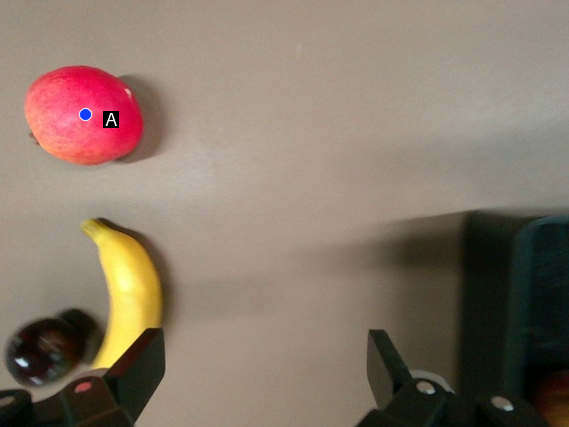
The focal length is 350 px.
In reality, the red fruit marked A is 7.7 cm wide.
